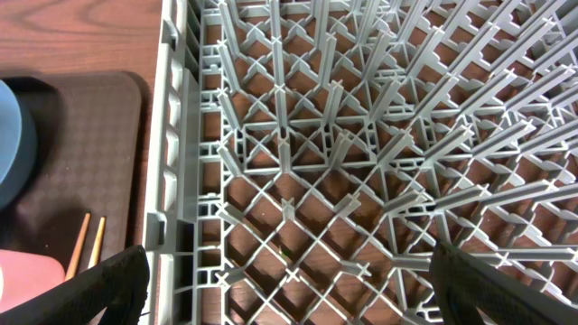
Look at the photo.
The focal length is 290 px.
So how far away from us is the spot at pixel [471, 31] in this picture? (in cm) About 37.4 centimeters.
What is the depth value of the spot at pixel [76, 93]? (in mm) It's about 372 millimeters away.
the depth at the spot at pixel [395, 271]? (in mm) 294 millimeters or so.
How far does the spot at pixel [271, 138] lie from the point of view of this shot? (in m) The spot at pixel [271, 138] sits about 0.335 meters away.
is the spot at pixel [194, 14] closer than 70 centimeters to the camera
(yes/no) yes
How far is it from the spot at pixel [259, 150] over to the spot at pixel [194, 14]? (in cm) Straight line: 19.8 centimeters.
